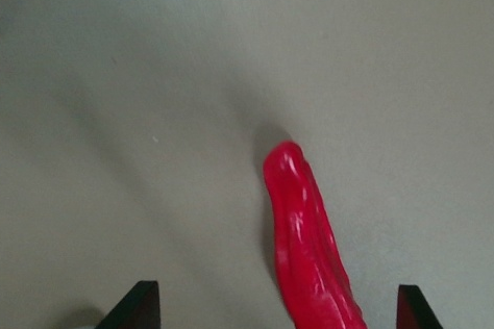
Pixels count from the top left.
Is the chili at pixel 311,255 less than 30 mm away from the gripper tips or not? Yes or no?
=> no
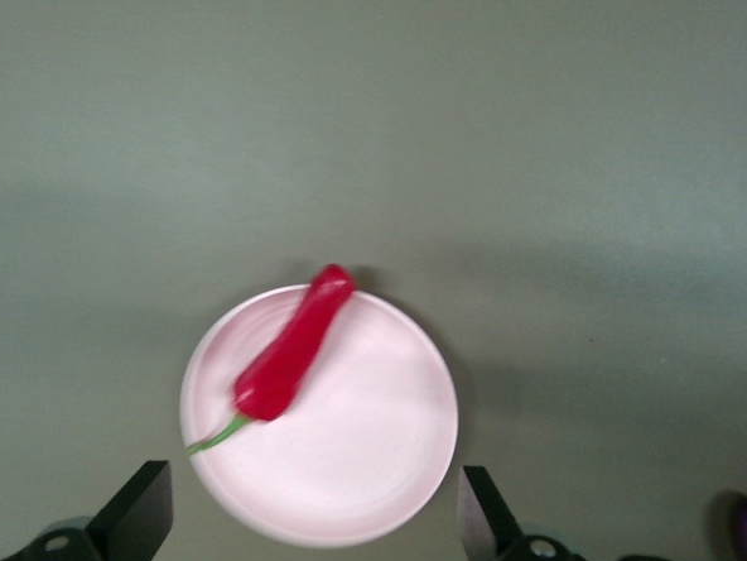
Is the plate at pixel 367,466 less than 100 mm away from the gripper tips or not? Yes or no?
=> no
